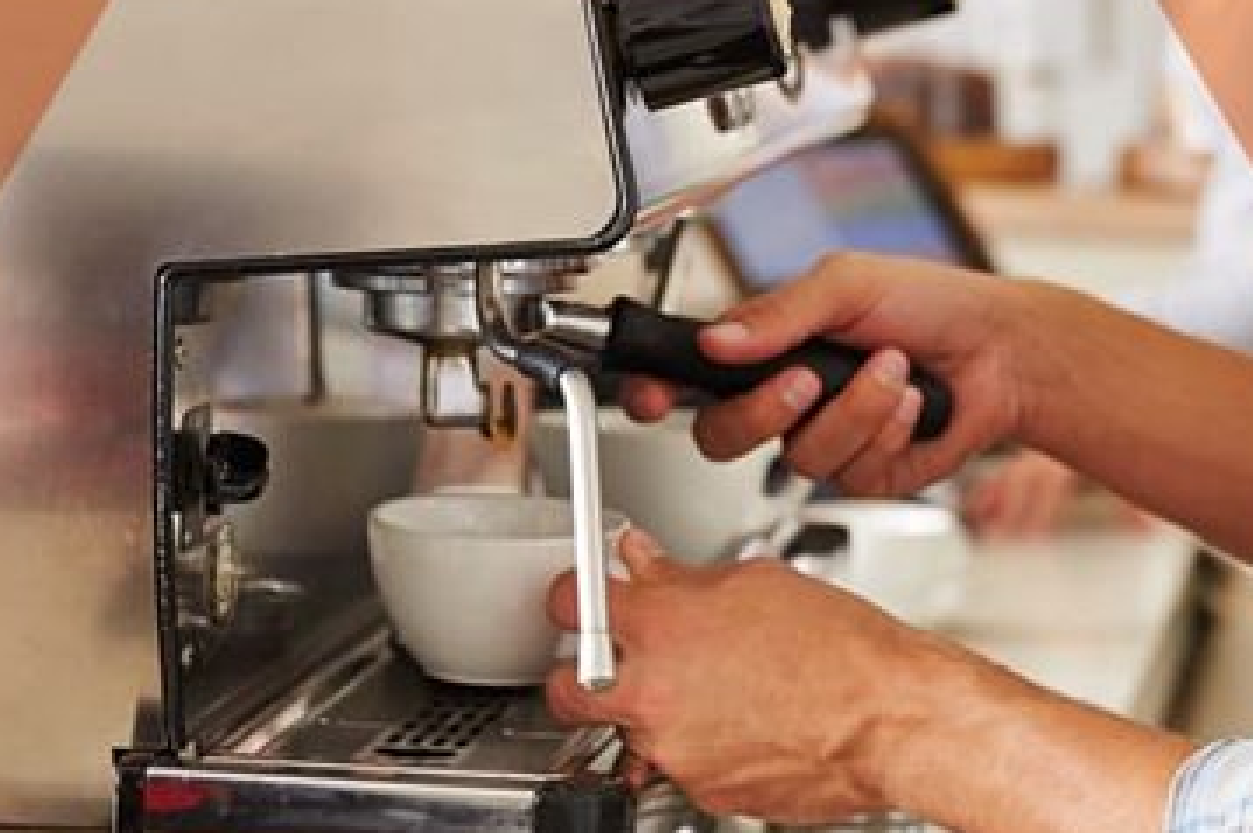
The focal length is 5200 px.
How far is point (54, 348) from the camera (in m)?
1.778
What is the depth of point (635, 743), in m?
1.788
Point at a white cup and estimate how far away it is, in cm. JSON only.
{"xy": [673, 484], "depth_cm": 218.7}
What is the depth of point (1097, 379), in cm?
211.5
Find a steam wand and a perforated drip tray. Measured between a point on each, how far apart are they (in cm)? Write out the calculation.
Steam wand: at (579, 449), depth ~ 171.7 cm
Perforated drip tray: at (425, 726), depth ~ 186.7 cm
Offset across the image ~ 11.8 cm
Depth offset = 186.7 - 171.7 = 15.0 cm
Total distance = sqrt(offset across the image**2 + depth offset**2) = sqrt(11.8**2 + 15.0**2) = 19.1 cm
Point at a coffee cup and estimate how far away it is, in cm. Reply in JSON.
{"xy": [477, 582], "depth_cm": 188.3}
